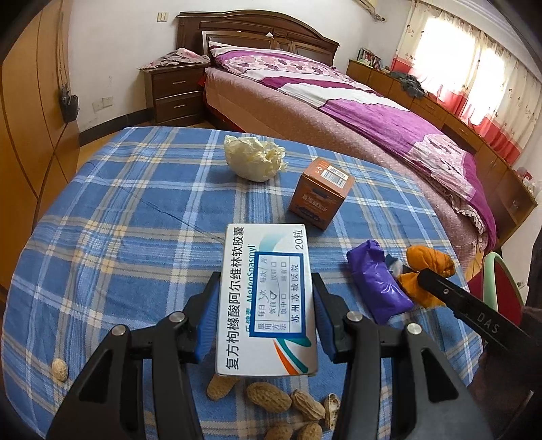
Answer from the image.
**Pick the nearer of the point at x=363, y=270 and the point at x=427, y=117.**
The point at x=363, y=270

**Depth check: which is nearer the camera, the point at x=394, y=353 or the point at x=427, y=271?**
The point at x=394, y=353

**What's the length of the vector from the point at x=427, y=117 to the point at x=418, y=270? In centimetres, please. No need to be exact.**
~302 cm

**Find the depth of the point at x=443, y=262. In centimetres, please. No need to be exact.**
~15 cm

**Give me the range from the camera to the point at x=418, y=270. In centimetres, please. No need to be exact.**
~17 cm

**distance from camera to the point at x=337, y=290? In centimetres, please. No need to be exact.**
~16 cm

**distance from the point at x=363, y=270 to the point at x=443, y=262? In centimetres, please. No need to be exact.**
~9 cm

